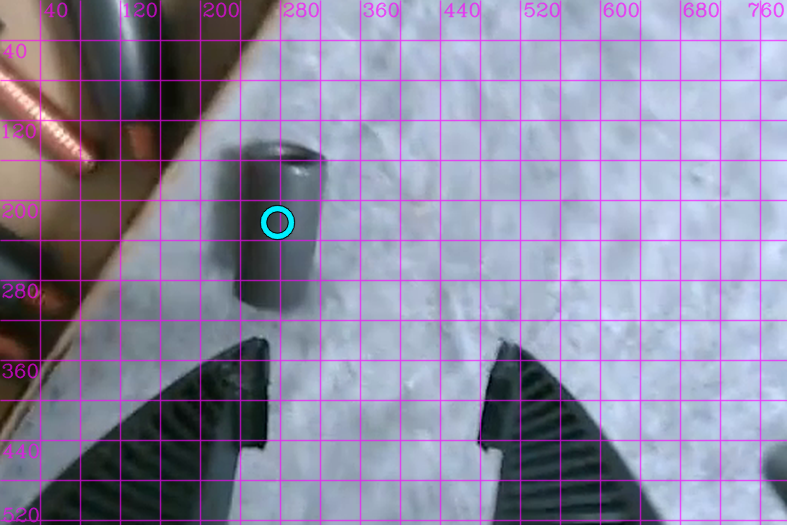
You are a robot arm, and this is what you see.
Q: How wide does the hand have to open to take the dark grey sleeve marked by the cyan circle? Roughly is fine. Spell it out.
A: two centimetres
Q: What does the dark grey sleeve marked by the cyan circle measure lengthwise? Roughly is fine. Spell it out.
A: four centimetres
